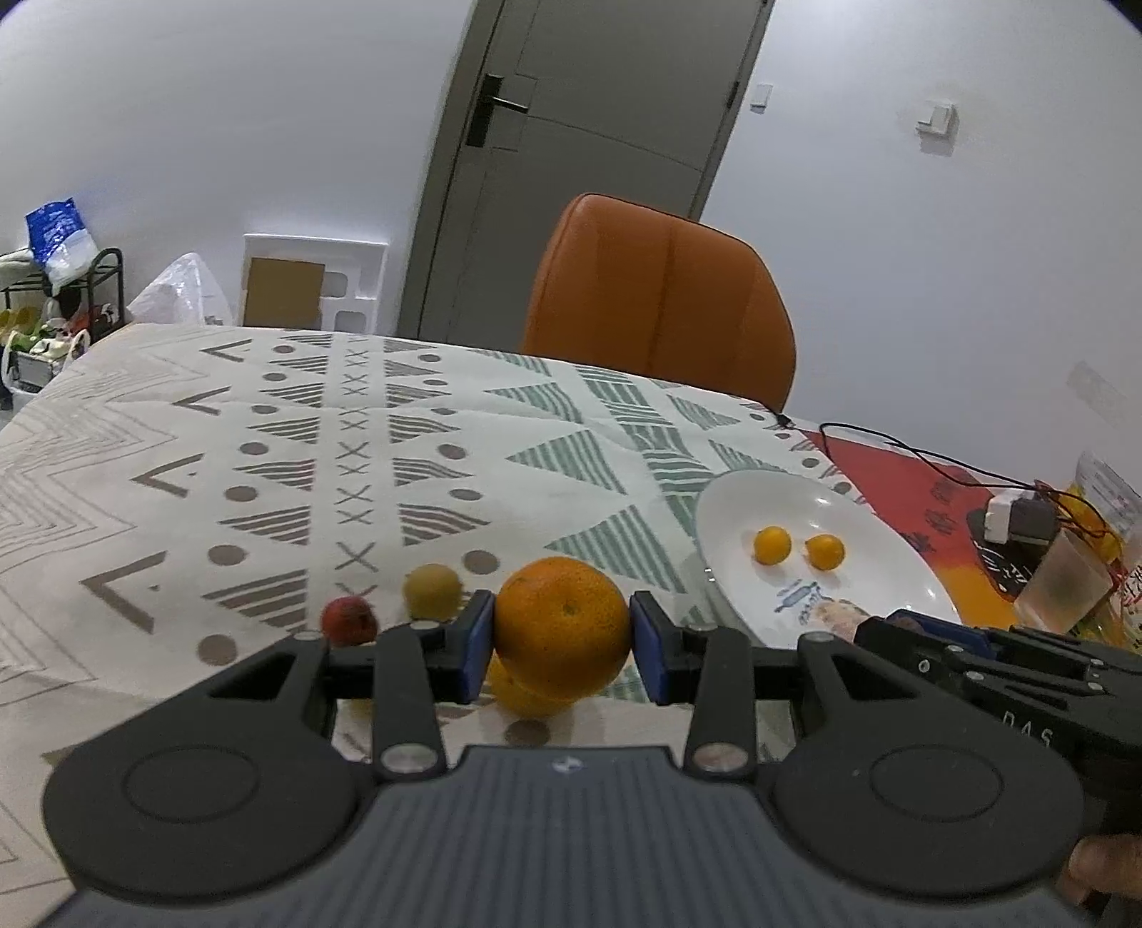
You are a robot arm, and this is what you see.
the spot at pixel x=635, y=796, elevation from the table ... 5 inches
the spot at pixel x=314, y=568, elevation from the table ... 0 inches
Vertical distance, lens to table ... 7 inches
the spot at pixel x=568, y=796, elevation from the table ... 5 inches
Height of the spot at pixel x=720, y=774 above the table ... 5 inches
